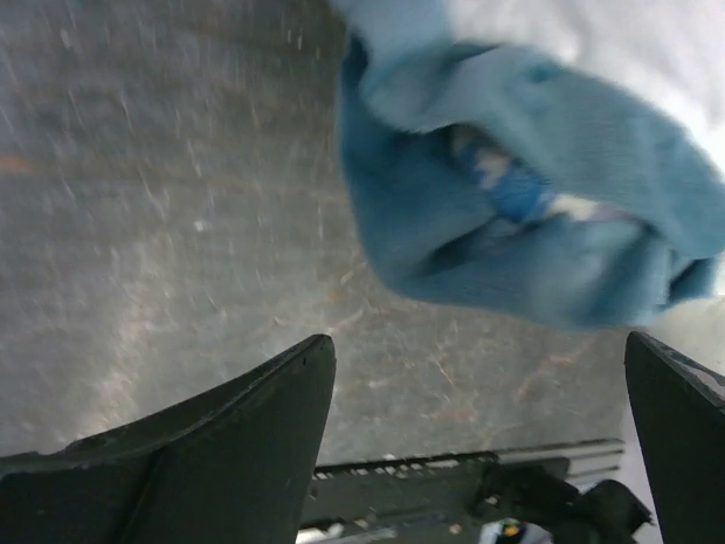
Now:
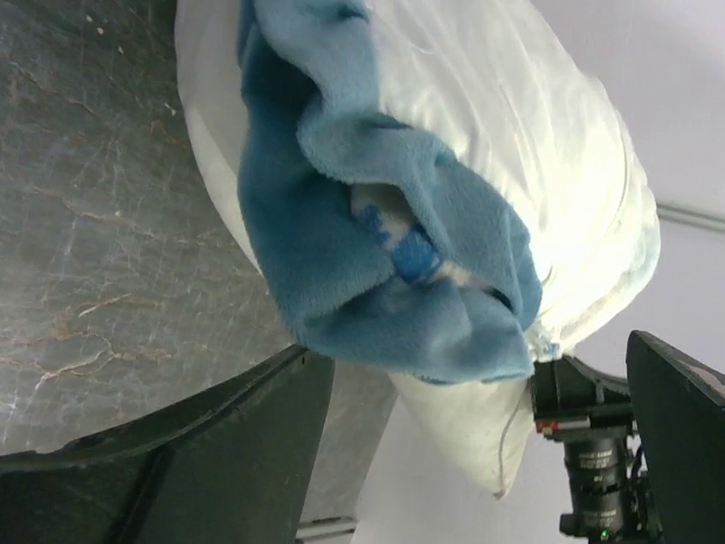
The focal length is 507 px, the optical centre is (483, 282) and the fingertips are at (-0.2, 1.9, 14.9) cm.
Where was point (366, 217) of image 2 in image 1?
[463, 156]
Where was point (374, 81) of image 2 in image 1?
[439, 9]
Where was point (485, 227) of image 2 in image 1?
[608, 142]
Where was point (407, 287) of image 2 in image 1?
[515, 227]
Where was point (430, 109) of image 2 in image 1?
[522, 16]
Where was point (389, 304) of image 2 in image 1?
[491, 246]
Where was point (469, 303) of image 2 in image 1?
[594, 237]
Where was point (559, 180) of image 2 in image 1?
out of view
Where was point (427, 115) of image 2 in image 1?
[519, 24]
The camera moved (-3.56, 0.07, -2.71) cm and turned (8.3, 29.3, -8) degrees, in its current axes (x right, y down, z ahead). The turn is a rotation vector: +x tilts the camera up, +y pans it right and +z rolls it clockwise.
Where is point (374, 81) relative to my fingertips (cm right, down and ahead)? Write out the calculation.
In image 1: (439, 9)
Lens distortion: small
Corrected for the turn = (439, 9) rotated by (-8.3, -29.3, 8) degrees = (195, 38)
Disparity in x = 195 − 374 = -179 px
Pixels from centre = 195 − 483 = -288 px
Depth = (focal length × move right − pixels from centre × move ahead) / disparity = (507 × (-3.56) − (-288) × (-2.71)) / (-179) = (-1804.92 − 780.48) / (-179) = -2585.4 / (-179) = 14.4 cm
Right of the camera = (x − centre x) × depth / focal length = (374 − 483) × 14.4 / 507 = -3.1 cm
Down from the camera = (y − centre y) × depth / focal length = (81 − 282) × 14.4 / 507 = -5.7 cm
Offset = (right, down, depth) − fingertips = (-3.1, -5.7, 14.4) − (-0.2, 1.9, 14.9) = (-2.9, -7.6, -0.5) cm
Would closing now pinch that exact spot? no
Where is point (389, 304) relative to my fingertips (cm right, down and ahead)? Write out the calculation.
In image 1: (491, 246)
Lens distortion: small
Corrected for the turn = (491, 246) rotated by (-8.3, -29.3, 8) degrees = (210, 303)
Disparity in x = 210 − 389 = -179 px
Pixels from centre = 210 − 483 = -273 px
Depth = (focal length × move right − pixels from centre × move ahead) / disparity = (507 × (-3.56) − (-273) × (-2.71)) / (-179) = (-1804.92 − 739.83) / (-179) = -2544.75 / (-179) = 14.2 cm
Right of the camera = (x − centre x) × depth / focal length = (389 − 483) × 14.2 / 507 = -2.6 cm
Down from the camera = (y − centre y) × depth / focal length = (304 − 282) × 14.2 / 507 = 0.6 cm
Offset = (right, down, depth) − fingertips = (-2.6, 0.6, 14.2) − (-0.2, 1.9, 14.9) = (-2.4, -1.3, -0.7) cm
Would closing now pinch that exact spot? maybe
